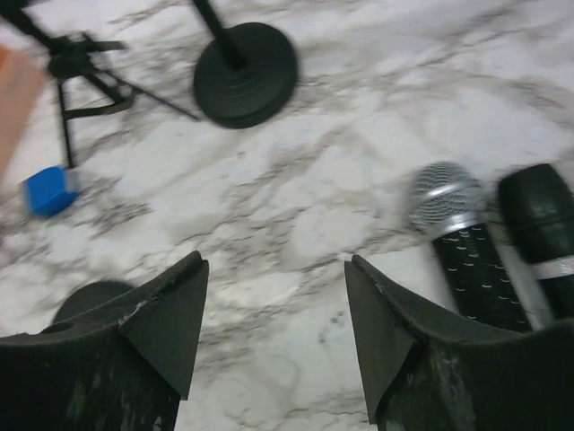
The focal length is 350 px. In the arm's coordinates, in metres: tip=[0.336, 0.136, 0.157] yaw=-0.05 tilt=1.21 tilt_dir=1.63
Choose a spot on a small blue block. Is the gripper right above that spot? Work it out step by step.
Small blue block: at (50, 190)
Going straight down, the gripper lands at: (332, 298)
Offset right in the picture ≈ -0.277 m
Offset up in the picture ≈ 0.113 m
Picture right, in the arm's axes = (cos(yaw), sin(yaw)) = (cos(-0.05), sin(-0.05)) = (0.999, -0.050)
Picture up, in the arm's axes = (-sin(yaw), cos(yaw)) = (0.050, 0.999)
Move = offset right × picture right + offset up × picture up = -0.277 × (0.999, -0.050) + 0.113 × (0.050, 0.999) = (-0.271, 0.127) m
Target = tip + move = (0.336, 0.136) + (-0.271, 0.127) = (0.065, 0.263) m
Length of the move = √((-0.271)² + 0.127²) = 0.299 m
Lined up (within 0.02 m)? 0.299 ≥ 0.02, so no
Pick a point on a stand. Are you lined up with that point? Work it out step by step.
Stand: at (246, 75)
Going straight down, the gripper lands at: (332, 298)
Offset right in the picture ≈ -0.066 m
Offset up in the picture ≈ 0.204 m
Picture right, in the arm's axes = (cos(yaw), sin(yaw)) = (cos(-0.05), sin(-0.05)) = (0.999, -0.050)
Picture up, in the arm's axes = (-sin(yaw), cos(yaw)) = (0.050, 0.999)
Move = offset right × picture right + offset up × picture up = -0.066 × (0.999, -0.050) + 0.204 × (0.050, 0.999) = (-0.056, 0.207) m
Target = tip + move = (0.336, 0.136) + (-0.056, 0.207) = (0.280, 0.343) m
Length of the move = √((-0.056)² + 0.207²) = 0.214 m
Lined up (within 0.02 m)? 0.214 ≥ 0.02, so no
